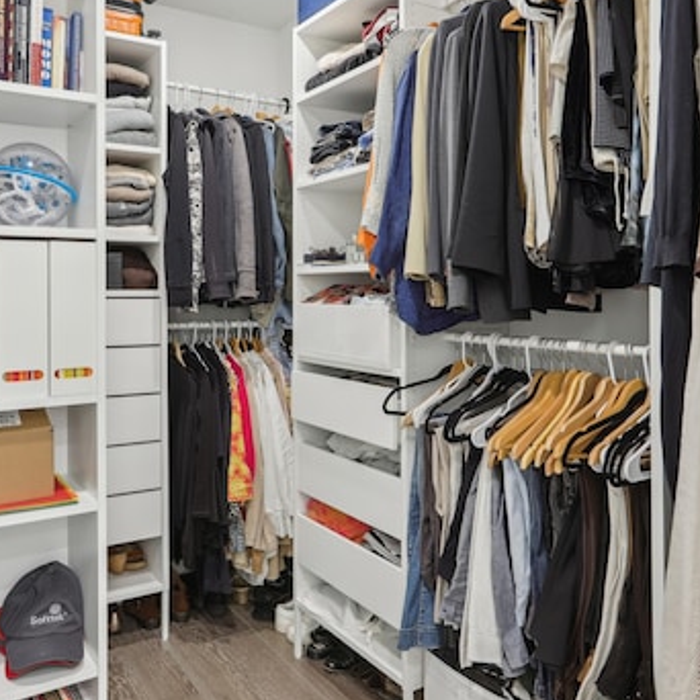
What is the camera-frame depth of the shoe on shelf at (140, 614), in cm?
260.0
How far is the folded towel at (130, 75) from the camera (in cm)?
251.2
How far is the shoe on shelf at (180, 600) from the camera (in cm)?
267.2
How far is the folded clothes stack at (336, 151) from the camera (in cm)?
226.8
